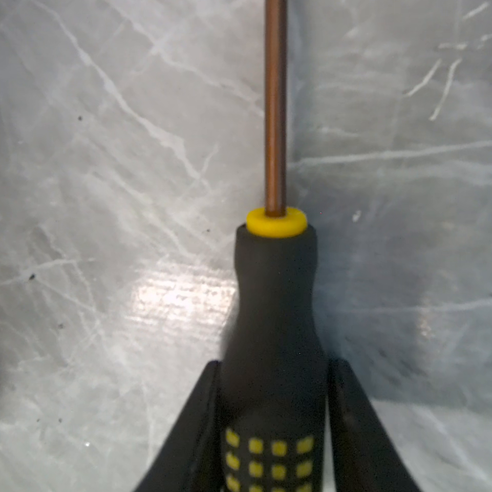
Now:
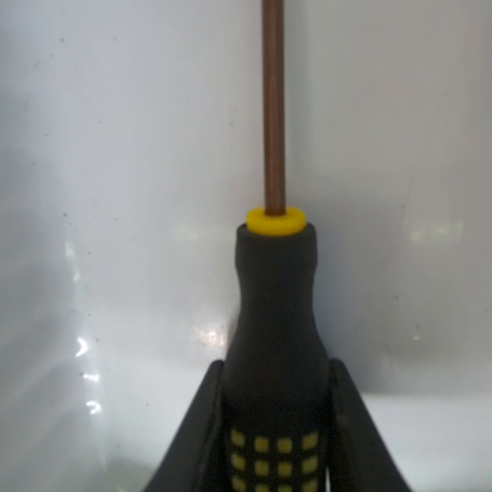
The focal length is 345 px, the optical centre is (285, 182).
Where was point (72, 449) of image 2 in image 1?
out of view
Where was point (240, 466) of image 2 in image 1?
moved
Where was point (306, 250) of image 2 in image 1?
on the gripper
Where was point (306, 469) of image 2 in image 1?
moved
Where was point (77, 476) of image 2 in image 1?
out of view
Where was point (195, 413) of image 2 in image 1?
on the gripper
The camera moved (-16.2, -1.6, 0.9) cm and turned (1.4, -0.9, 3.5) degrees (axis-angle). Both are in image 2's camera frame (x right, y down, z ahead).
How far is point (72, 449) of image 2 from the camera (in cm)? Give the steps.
In image 1: out of view, so can't triangulate
Depth by eye ≈ 10.7 cm
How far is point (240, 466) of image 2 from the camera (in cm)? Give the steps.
In image 1: it moved, so can't triangulate
Depth by eye ≈ 7.6 cm
